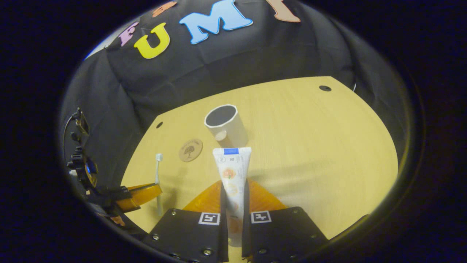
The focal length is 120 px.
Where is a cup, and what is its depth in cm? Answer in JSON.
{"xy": [226, 126], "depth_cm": 22.1}
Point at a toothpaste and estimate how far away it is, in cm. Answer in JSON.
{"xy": [232, 175], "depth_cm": 12.2}
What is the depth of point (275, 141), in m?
0.259
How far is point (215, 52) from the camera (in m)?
0.452
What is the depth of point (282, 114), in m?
0.313
